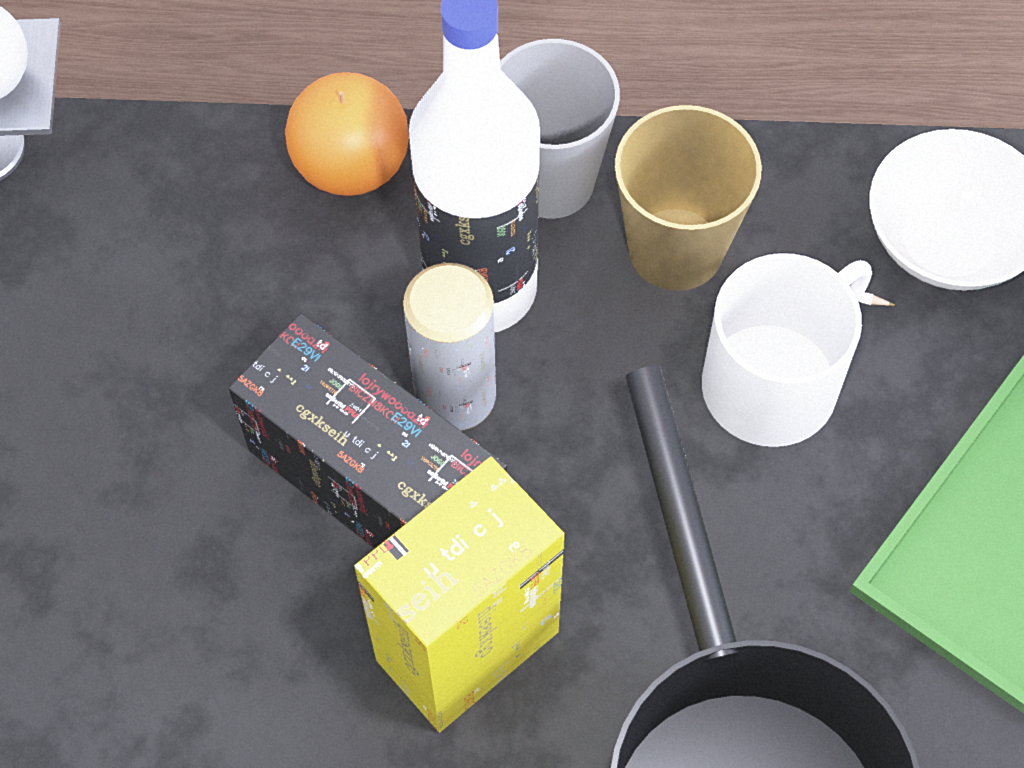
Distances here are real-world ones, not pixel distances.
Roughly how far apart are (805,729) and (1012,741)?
12.4 cm

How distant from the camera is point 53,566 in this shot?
3.808 ft

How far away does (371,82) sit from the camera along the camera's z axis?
1.237 m

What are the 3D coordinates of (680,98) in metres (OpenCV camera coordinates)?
(0.211, -0.357, 2.316)

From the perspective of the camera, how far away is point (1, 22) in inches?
45.78

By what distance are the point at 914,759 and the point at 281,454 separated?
418 millimetres

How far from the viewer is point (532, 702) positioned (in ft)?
3.678

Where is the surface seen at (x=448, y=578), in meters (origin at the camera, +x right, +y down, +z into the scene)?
(-0.034, 0.103, 0.977)

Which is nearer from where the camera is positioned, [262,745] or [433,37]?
[262,745]

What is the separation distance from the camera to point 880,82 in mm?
2325

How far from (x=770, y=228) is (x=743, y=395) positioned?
0.169 metres

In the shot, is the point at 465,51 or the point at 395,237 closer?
the point at 465,51

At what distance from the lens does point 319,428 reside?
109.6 centimetres

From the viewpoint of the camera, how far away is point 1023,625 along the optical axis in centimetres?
113.8

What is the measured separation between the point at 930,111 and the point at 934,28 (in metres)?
0.128

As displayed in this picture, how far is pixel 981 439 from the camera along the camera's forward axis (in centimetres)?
119.2

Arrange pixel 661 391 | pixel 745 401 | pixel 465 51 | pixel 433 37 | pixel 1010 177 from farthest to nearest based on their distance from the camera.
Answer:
pixel 433 37 > pixel 1010 177 > pixel 745 401 > pixel 661 391 > pixel 465 51
